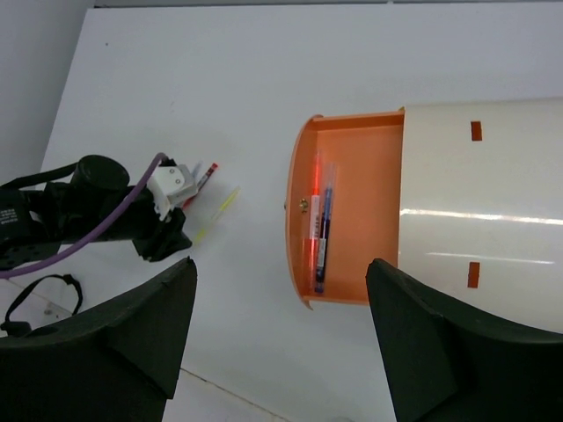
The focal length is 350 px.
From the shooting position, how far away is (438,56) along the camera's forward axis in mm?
526

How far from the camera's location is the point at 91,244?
0.74 m

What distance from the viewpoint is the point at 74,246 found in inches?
15.78

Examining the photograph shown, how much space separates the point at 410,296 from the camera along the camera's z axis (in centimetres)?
10.0

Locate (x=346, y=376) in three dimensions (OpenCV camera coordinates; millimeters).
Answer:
(87, 242, 515)

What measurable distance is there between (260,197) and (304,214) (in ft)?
0.83

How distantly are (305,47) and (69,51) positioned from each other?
0.69 metres

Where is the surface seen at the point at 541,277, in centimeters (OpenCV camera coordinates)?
(18.3, 4.5, 24.7)

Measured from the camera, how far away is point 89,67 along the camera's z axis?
0.82 meters

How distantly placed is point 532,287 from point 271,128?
18.44 inches

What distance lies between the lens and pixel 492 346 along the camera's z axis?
0.06 m

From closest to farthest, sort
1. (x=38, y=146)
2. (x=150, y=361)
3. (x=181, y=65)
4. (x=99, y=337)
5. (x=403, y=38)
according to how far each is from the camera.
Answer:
1. (x=99, y=337)
2. (x=150, y=361)
3. (x=403, y=38)
4. (x=181, y=65)
5. (x=38, y=146)

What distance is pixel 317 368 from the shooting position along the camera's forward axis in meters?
0.53

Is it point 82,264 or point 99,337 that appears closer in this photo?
point 99,337

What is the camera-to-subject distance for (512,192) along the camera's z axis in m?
0.25

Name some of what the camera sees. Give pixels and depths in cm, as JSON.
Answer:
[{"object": "cream drum", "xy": [493, 212], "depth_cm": 25.3}, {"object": "orange-red pen", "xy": [314, 212], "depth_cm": 37.7}, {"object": "dark blue pen", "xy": [325, 229], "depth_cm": 37.0}]

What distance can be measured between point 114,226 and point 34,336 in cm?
40.5

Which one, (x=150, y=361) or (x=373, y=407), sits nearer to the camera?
(x=150, y=361)
